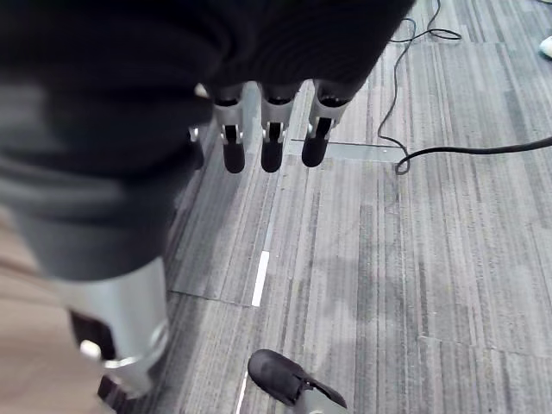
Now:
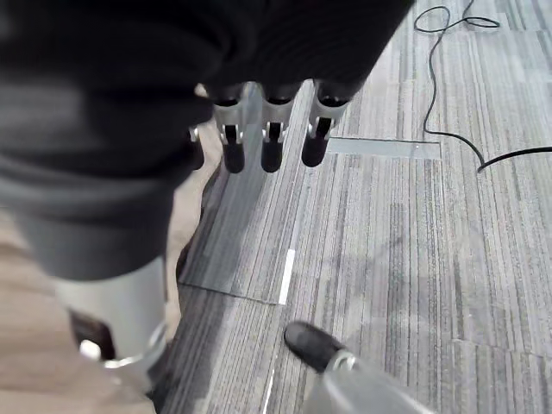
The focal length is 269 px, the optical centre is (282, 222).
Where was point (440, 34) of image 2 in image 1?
on the gripper
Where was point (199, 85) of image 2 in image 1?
on the gripper
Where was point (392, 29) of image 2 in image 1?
on the gripper
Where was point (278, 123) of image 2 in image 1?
on the gripper
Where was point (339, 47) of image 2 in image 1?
on the gripper
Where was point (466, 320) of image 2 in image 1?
on the gripper
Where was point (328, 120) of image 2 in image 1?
on the gripper
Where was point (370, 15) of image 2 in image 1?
on the gripper
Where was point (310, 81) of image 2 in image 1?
on the gripper
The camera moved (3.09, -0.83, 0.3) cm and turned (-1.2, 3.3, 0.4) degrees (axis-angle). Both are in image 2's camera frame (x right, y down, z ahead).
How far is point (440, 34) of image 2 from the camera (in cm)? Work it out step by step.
In image 1: it moves with the camera, so can't triangulate
Depth ≈ 4.8 cm
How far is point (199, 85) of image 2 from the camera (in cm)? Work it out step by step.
In image 1: it moves with the camera, so can't triangulate
Depth ≈ 9.9 cm
